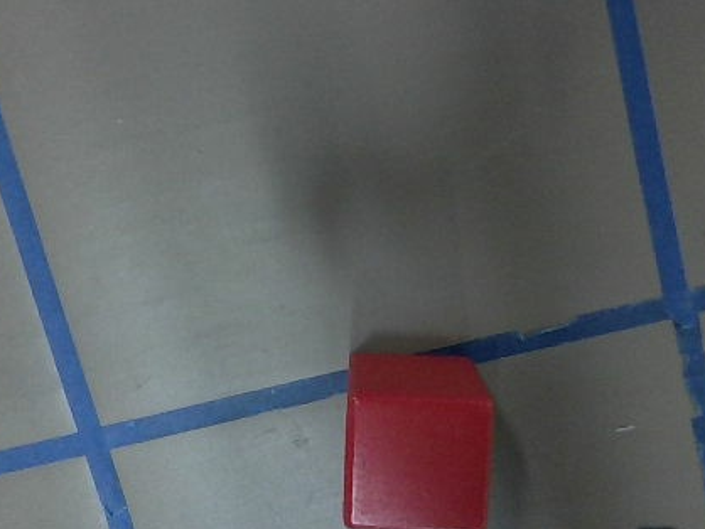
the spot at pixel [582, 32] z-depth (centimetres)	28.7
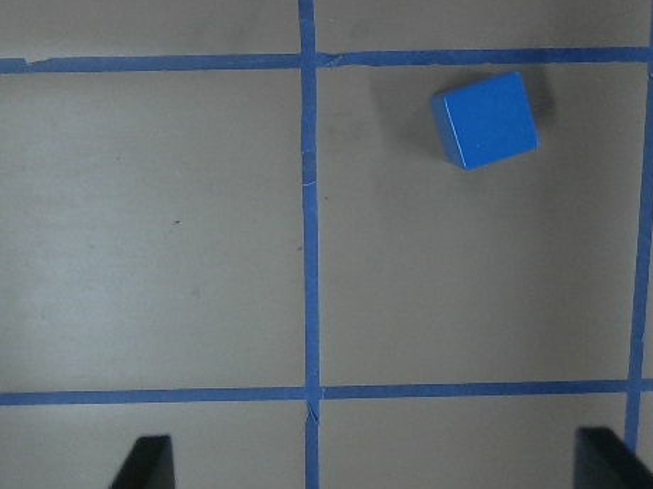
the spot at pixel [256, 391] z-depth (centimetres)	49.1
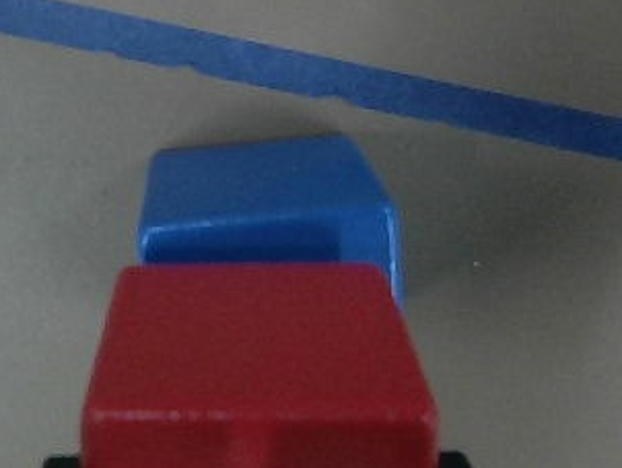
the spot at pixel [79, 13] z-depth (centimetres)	21.0
